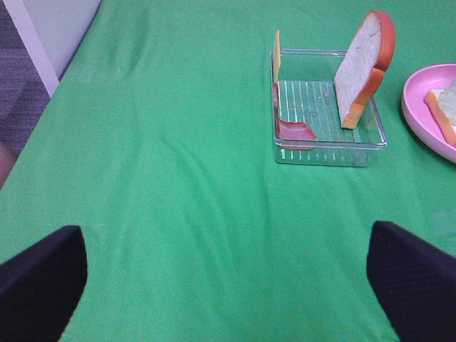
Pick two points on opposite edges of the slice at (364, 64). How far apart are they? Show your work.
True span ≈ 13.8 cm
Edges: (340, 115), (389, 16)
Span in the image = sqrt((389 - 340)^2 + (115 - 16)^2) = 110 px
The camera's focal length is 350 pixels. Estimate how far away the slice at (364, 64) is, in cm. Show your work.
Distance from the camera = focal length * true span / span in the image = 350 * 13.8 / 110 = 43.9 cm
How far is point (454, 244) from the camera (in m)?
0.390
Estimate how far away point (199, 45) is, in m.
0.629
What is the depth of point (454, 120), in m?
0.471
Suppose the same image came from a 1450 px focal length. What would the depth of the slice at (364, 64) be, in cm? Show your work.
Distance from the camera = focal length * true span / span in the image = 1450 * 13.8 / 110 = 181.9 cm
